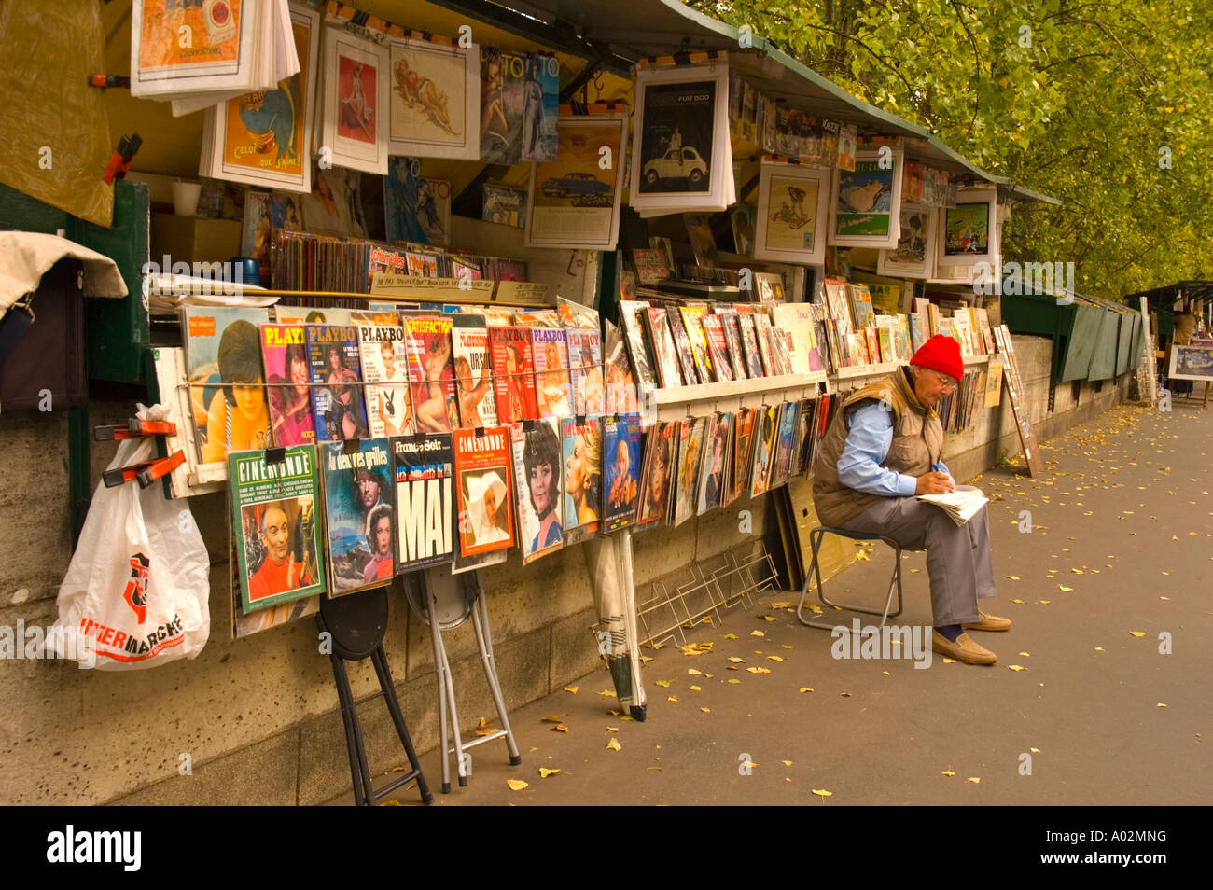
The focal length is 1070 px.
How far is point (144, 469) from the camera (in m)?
2.84
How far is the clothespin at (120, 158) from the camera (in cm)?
290.4
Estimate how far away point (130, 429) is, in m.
2.87
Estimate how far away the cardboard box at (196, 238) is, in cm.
418.0
